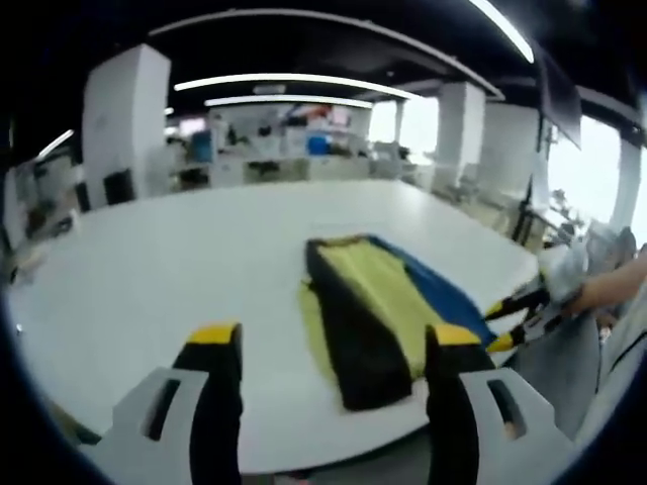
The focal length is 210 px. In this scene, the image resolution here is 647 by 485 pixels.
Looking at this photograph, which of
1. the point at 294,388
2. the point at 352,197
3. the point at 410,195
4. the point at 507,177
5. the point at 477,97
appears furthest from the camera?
the point at 507,177

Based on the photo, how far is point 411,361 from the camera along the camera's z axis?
23.6 centimetres

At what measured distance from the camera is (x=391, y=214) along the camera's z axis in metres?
0.787

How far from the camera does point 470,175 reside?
3.396 m

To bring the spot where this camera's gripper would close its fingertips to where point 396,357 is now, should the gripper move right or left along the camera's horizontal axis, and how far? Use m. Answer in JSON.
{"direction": "right", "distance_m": 0.086}

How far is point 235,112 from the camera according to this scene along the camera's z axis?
19.124 ft

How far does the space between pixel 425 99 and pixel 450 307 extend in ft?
21.255

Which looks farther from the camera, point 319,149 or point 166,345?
point 319,149

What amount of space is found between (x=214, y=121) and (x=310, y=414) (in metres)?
4.888

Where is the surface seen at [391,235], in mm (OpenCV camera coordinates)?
(180, 0, 633)

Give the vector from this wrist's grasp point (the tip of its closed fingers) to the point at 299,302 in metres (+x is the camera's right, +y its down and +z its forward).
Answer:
(-0.055, 0.068, 0.243)

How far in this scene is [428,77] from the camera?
3649 mm

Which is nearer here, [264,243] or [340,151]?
[264,243]

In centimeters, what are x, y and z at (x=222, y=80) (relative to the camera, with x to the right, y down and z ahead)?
(-247.5, -352.8, 345.2)

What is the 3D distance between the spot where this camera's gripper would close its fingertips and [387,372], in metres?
0.166

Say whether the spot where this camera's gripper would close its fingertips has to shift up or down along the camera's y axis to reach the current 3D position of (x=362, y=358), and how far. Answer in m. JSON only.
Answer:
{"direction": "down", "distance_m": 0.109}

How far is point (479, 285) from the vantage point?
418 millimetres

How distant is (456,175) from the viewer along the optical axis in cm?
349.0

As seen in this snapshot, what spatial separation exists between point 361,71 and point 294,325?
17.950 ft

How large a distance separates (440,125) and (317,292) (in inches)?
196.16

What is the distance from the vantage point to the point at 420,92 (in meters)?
4.811

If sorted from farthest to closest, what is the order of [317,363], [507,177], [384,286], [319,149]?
1. [507,177]
2. [319,149]
3. [384,286]
4. [317,363]

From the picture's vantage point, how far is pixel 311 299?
36.7cm

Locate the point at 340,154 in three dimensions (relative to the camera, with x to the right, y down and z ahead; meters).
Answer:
(0.102, -1.042, 2.605)

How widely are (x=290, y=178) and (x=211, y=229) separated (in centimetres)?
406.8

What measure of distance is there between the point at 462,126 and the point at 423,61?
59.53 inches

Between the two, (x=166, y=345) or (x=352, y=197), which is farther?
(x=352, y=197)
